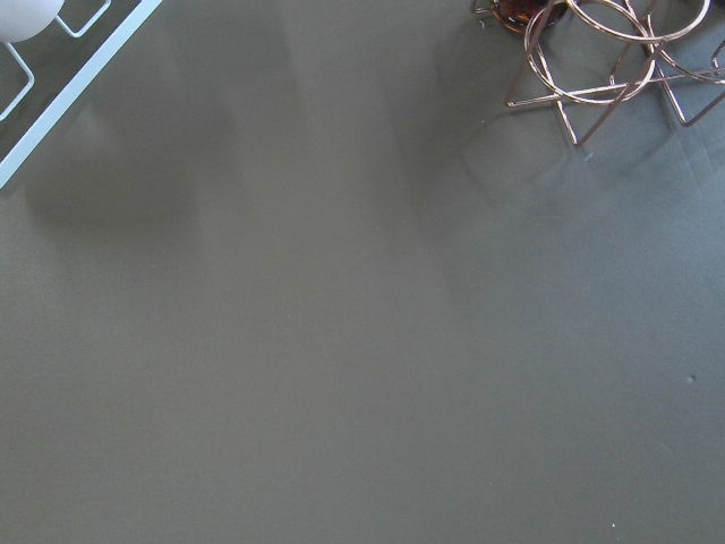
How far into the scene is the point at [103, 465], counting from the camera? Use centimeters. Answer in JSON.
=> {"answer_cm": 32.0}
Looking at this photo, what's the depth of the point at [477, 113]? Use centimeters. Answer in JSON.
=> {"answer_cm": 40.0}
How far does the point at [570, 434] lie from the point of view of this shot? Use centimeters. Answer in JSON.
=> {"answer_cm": 33.5}
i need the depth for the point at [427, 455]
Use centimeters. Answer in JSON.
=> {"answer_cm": 32.8}
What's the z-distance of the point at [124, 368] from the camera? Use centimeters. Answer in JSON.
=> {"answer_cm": 33.7}
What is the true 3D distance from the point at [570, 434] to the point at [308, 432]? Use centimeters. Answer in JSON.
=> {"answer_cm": 16.6}
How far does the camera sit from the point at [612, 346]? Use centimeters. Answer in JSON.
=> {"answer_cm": 35.2}
